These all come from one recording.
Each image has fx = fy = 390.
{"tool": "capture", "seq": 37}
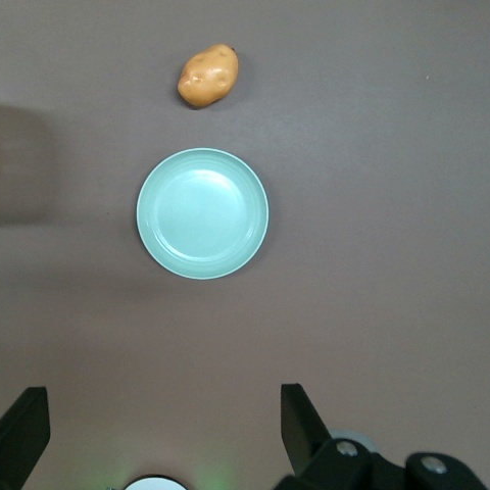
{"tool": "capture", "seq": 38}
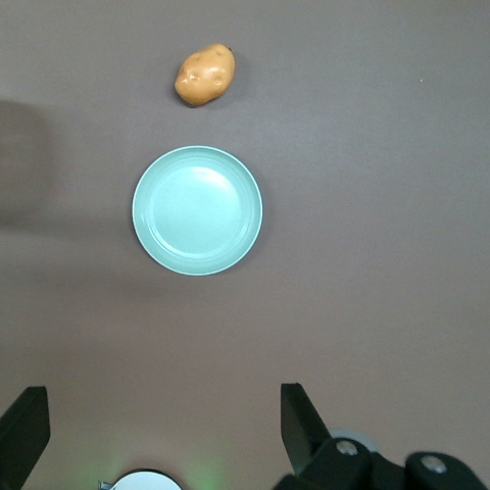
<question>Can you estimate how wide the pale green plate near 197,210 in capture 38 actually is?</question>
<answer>7.8 inches</answer>
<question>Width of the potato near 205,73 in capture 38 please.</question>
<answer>2.5 inches</answer>
